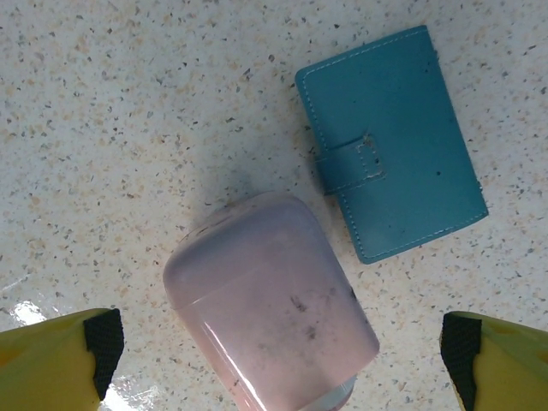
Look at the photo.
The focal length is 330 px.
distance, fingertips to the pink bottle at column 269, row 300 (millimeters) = 9
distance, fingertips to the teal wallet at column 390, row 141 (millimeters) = 112
